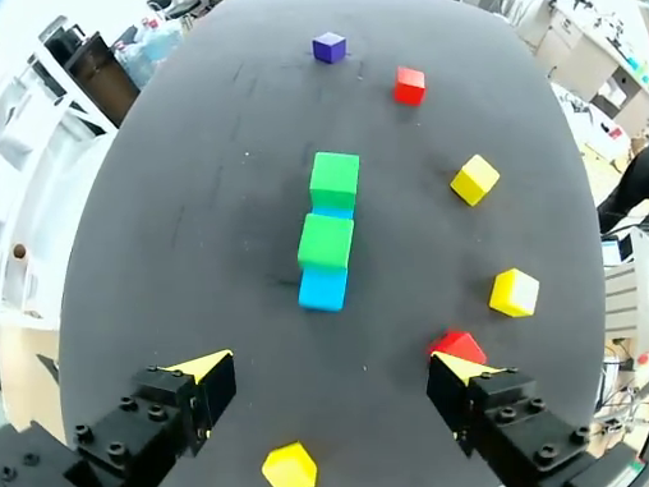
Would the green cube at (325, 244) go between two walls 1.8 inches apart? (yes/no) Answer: yes
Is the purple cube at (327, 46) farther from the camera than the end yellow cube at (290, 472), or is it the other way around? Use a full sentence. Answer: Ranking the purple cube at (327, 46) and the end yellow cube at (290, 472) by depth, the farther comes out as the purple cube.
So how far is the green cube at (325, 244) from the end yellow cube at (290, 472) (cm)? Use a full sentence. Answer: Taking depth into account, the green cube at (325, 244) and the end yellow cube at (290, 472) are 17.0 centimetres apart.
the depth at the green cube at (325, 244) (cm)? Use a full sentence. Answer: The distance from the camera to the green cube at (325, 244) is 16.0 centimetres.
